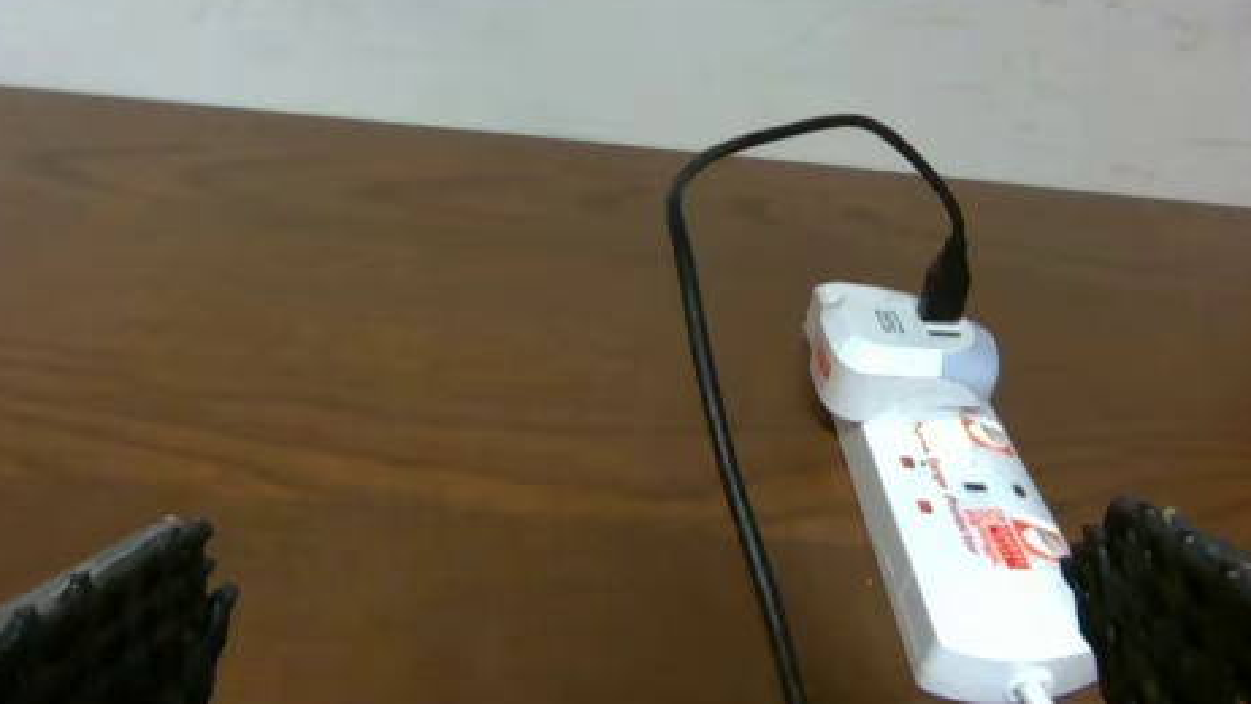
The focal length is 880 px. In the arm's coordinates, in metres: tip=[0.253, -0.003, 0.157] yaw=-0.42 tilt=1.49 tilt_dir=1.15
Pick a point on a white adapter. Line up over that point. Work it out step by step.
White adapter: at (908, 372)
Going straight down, the gripper lands: below the picture
Gap right in the picture: about 0.118 m
Gap up in the picture: about 0.218 m
Picture right, in the arm's axes = (cos(yaw), sin(yaw)) = (cos(-0.42), sin(-0.42)) = (0.913, -0.408)
Picture up, in the arm's axes = (-sin(yaw), cos(yaw)) = (0.408, 0.913)
Move = gap right * picture right + gap up * picture up = 0.118 * (0.913, -0.408) + 0.218 * (0.408, 0.913) = (0.197, 0.151) m
Goal = tip + move = (0.253, -0.003) + (0.197, 0.151) = (0.450, 0.148) m
Distance to move = sqrt(0.197^2 + 0.151^2) = 0.248 m
Lined up before moving (within 0.02 m)? 0.248 >= 0.02, so no
